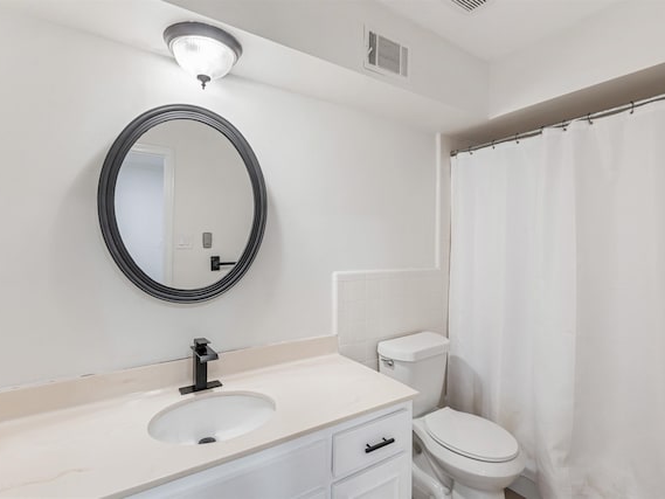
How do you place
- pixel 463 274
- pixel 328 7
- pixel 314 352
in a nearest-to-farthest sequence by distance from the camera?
pixel 328 7 < pixel 314 352 < pixel 463 274

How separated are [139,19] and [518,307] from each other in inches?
83.9

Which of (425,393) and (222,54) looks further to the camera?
(425,393)

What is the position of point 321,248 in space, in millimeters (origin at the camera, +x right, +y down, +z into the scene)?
(-56, -5, 1630)

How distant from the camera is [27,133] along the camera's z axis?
100 cm

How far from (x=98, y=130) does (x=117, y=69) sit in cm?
23

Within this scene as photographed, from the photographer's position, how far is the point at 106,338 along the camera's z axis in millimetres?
1127

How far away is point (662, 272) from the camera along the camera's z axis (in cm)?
139

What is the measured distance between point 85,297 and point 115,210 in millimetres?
314

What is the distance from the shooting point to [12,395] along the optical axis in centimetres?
97

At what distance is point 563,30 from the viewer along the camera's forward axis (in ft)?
5.22

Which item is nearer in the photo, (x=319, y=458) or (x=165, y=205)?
(x=319, y=458)

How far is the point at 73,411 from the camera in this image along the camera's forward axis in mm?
1032

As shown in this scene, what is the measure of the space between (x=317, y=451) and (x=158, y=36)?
1.48m

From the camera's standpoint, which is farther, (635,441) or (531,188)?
(531,188)

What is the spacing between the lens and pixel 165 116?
1210 mm

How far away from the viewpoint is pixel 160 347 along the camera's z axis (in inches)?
48.1

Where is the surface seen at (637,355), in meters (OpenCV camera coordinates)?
(1.30, 0.45, 1.46)

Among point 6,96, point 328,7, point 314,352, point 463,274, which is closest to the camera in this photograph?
point 6,96

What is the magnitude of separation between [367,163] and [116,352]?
1.44 m

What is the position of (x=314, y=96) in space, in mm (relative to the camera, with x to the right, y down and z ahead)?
(-88, -739, 1577)

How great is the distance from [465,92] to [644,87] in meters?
0.74

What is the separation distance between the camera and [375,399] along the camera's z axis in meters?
1.18
